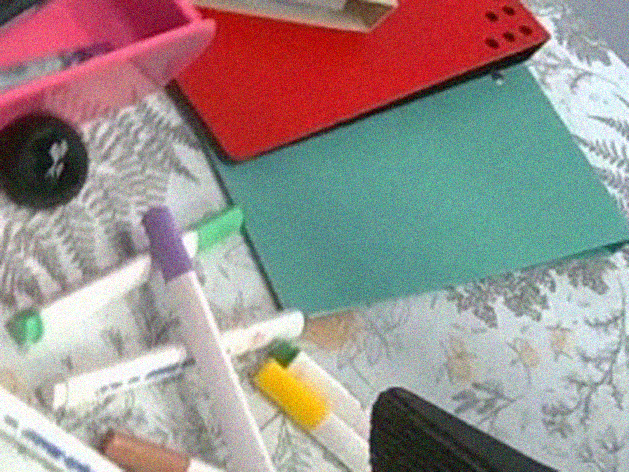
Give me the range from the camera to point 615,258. 60.0 centimetres
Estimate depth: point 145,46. 31.5 centimetres
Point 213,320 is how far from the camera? 38.5 centimetres
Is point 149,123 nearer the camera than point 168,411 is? no
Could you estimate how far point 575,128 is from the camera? 65.2 centimetres
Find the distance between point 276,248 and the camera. 45.0 centimetres
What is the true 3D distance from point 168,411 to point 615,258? 31.3 centimetres
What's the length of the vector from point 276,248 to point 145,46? 15.4 centimetres
